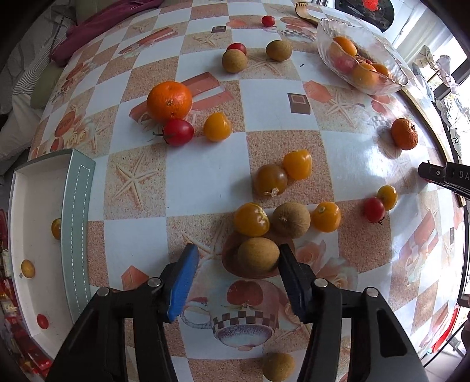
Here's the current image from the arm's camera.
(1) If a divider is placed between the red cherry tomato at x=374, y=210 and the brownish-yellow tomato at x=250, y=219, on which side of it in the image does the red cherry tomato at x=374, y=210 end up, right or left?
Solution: Right.
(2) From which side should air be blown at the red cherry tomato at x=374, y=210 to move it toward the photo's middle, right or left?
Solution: Right.
